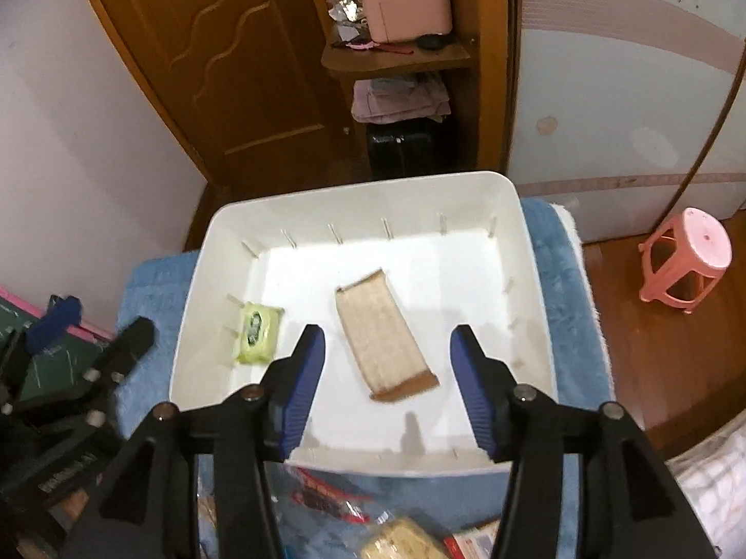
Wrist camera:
Prompt: Does the beige cracker pouch at x=384, y=333 measure wider than 30 mm across?
Response: yes

Prompt: How far does the beige cracker pouch at x=384, y=333 lie from the point of view of this shot?
Response: About 288 mm from the camera.

Prompt: Tell me the distance between the camera and the red wrappers at x=330, y=497.
Response: Depth: 191 mm.

Prompt: Estimate, in the real 3D scene, the distance from the beige cracker pouch at x=384, y=333 to the white bin at x=520, y=225.
Response: Estimated: 156 mm.

